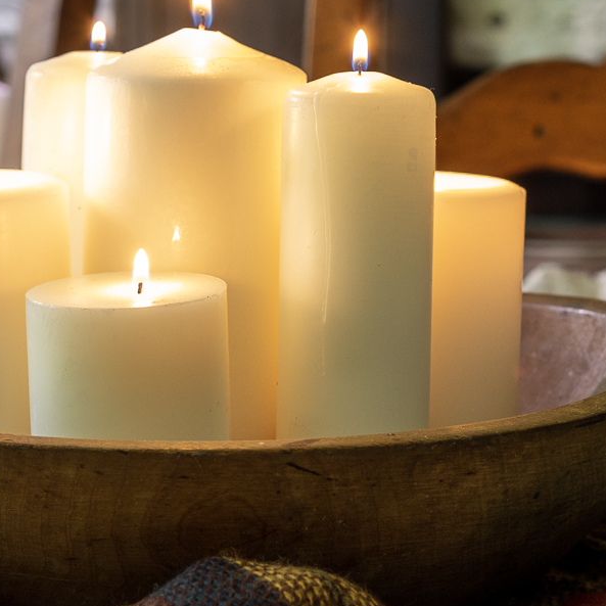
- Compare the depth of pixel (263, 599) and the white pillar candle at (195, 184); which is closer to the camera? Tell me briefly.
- Depth-wise, of pixel (263, 599) and the white pillar candle at (195, 184), the nearer is pixel (263, 599).
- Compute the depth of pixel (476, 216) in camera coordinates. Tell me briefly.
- The camera is separated from pixel (476, 216) by 733 mm.
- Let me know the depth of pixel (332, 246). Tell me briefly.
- From where the picture was taken, pixel (332, 246) is about 685 mm away.
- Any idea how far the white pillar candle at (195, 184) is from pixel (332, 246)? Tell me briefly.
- Pixel (332, 246) lies at a distance from the white pillar candle at (195, 184) of about 54 mm.
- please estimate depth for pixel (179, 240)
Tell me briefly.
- Seen from the camera, pixel (179, 240) lies at a depth of 706 mm.
